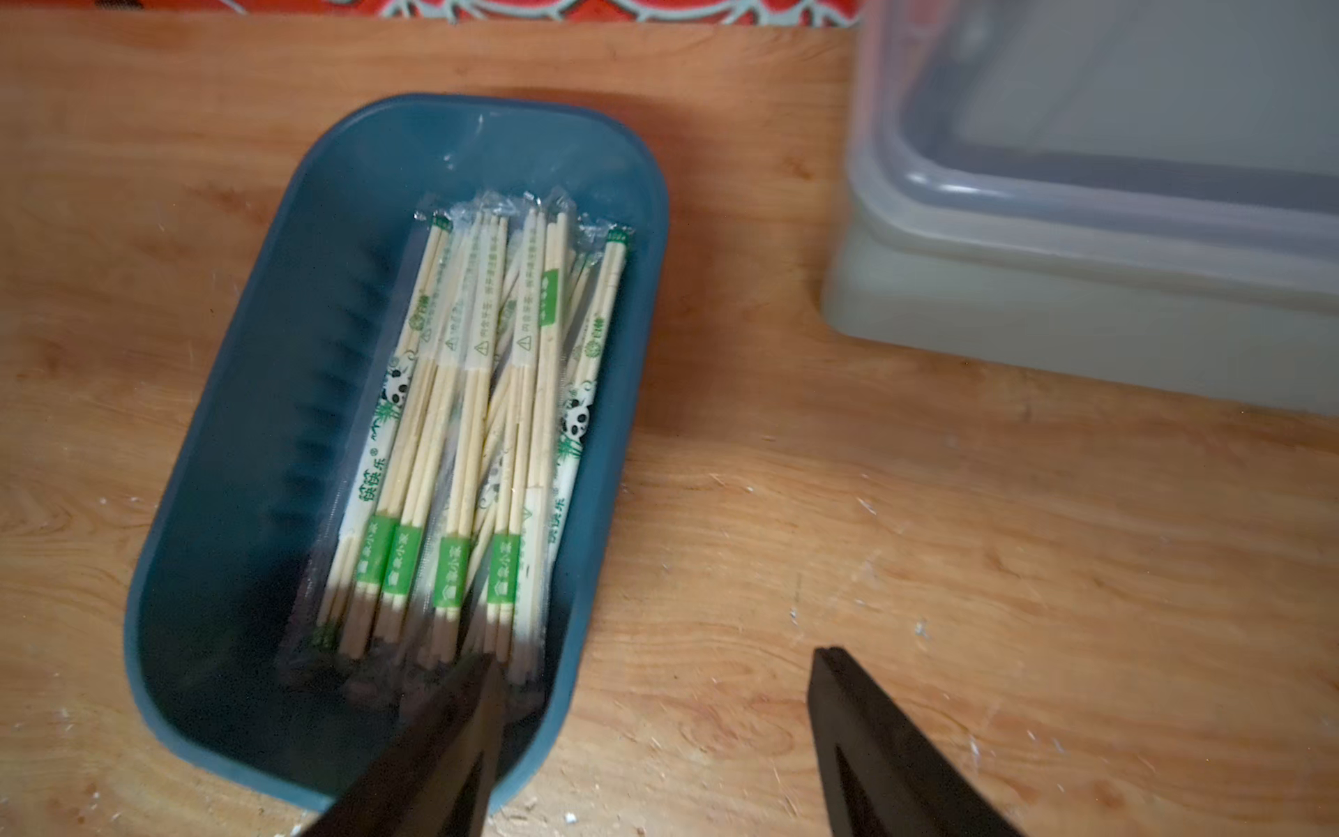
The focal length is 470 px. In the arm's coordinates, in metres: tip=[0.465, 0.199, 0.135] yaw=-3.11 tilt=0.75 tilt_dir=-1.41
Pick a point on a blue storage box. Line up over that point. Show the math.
Blue storage box: pixel (415, 152)
Spot straight below the gripper: (688, 610)
Gap right in the image ≈ -0.137 m
Gap up in the image ≈ 0.205 m
Image right, in the arm's axes = (cos(yaw), sin(yaw)) = (cos(-3.11), sin(-3.11)) = (-1.000, -0.032)
Image up, in the arm's axes = (-sin(yaw), cos(yaw)) = (0.032, -1.000)
Move = gap right × image right + gap up × image up = -0.137 × (-1.000, -0.032) + 0.205 × (0.032, -1.000) = (0.144, -0.201) m
Target = tip + move = (0.465, 0.199) + (0.144, -0.201) = (0.609, -0.002) m
Length of the move = √(0.144² + (-0.201)²) = 0.247 m
Lined up before the move (within 0.02 m)? 0.247 ≥ 0.02, so no
